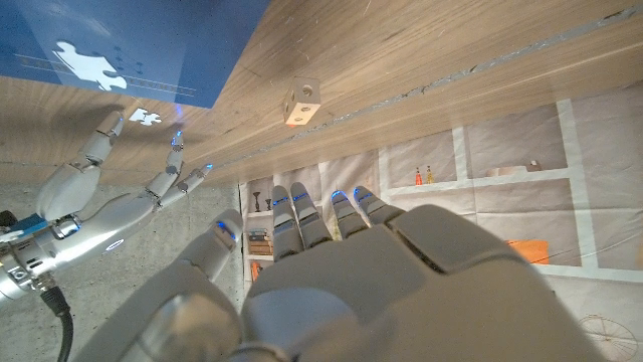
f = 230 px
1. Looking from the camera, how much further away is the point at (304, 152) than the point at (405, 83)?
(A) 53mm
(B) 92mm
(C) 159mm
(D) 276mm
D
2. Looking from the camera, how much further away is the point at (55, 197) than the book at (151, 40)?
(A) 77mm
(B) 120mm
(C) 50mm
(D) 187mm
A
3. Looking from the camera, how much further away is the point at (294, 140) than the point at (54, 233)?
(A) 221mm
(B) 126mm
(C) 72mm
A
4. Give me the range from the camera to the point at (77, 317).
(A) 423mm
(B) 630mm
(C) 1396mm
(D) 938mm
B
